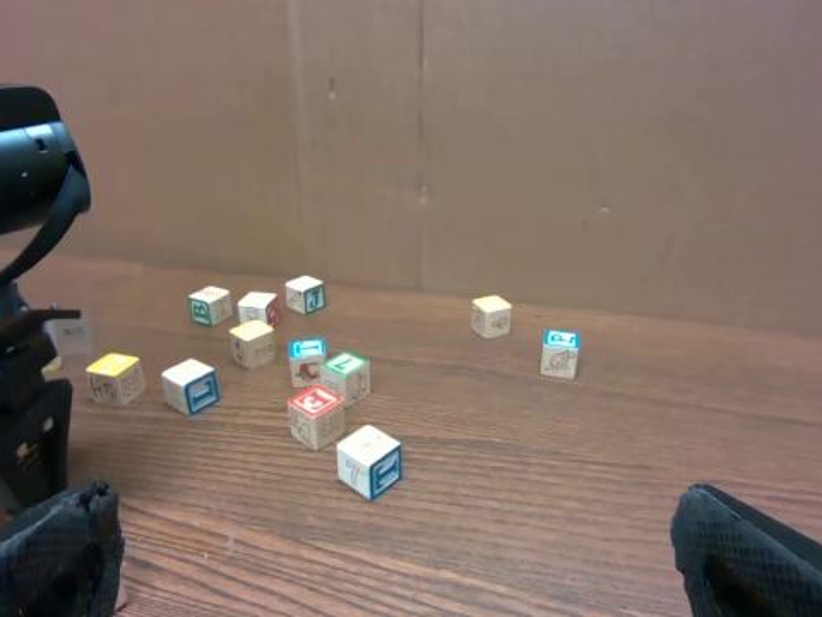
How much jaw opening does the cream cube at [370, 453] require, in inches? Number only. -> 1.8
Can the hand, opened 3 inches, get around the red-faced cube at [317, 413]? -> Yes
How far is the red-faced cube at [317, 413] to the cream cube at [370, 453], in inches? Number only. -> 2.3
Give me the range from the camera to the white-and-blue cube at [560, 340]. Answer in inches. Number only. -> 19.0
